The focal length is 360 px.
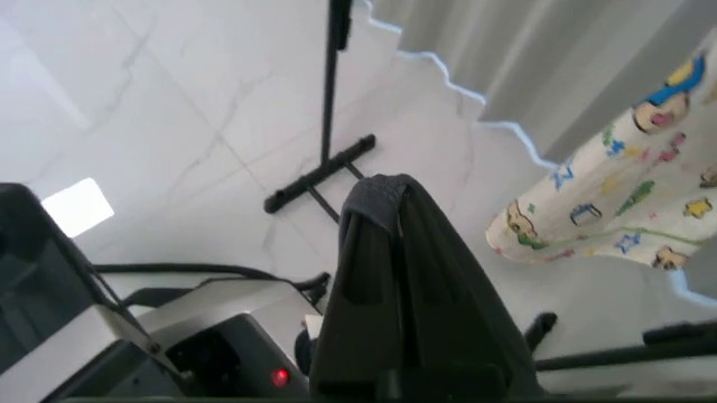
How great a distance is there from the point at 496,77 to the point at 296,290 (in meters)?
0.96

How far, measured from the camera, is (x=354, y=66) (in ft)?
4.28

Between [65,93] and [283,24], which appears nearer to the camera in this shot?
[65,93]

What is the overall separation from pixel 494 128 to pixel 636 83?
0.42 meters

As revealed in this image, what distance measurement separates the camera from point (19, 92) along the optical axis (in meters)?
1.03

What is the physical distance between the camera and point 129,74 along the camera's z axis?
3.666 feet

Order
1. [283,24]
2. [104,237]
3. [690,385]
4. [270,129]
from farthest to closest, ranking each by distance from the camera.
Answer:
[283,24]
[270,129]
[104,237]
[690,385]

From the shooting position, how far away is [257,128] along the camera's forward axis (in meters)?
1.10

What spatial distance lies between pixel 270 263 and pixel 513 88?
2.990ft

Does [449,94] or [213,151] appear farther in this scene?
[449,94]

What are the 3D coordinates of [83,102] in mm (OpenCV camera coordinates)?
(-800, -288, 1050)

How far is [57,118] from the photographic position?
1016 mm

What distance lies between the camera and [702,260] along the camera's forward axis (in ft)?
3.22

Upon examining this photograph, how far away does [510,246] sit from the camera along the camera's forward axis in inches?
24.40

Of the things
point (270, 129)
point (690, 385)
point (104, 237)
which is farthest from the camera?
point (270, 129)

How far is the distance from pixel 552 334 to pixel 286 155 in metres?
0.90

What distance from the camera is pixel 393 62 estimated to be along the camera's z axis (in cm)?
133.8

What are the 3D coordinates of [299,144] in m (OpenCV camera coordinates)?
(-0.171, -0.170, 1.102)

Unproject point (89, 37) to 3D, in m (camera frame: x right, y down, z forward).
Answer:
(-0.863, -0.528, 1.156)

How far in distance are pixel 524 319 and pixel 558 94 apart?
25.96 inches

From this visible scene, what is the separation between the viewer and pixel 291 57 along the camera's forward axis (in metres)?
1.27

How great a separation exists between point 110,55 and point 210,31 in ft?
1.06

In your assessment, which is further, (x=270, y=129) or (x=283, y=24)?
(x=283, y=24)
